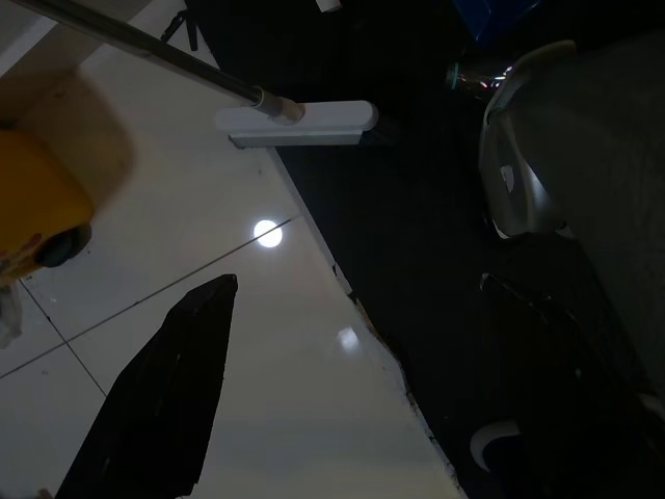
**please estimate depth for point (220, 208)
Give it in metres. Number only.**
0.667

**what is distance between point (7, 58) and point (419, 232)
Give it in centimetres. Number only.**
59.9

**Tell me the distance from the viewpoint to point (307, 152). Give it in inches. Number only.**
24.6

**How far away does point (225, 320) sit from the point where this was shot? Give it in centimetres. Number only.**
10.0

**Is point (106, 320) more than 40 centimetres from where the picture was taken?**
yes

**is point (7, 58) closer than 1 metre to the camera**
yes

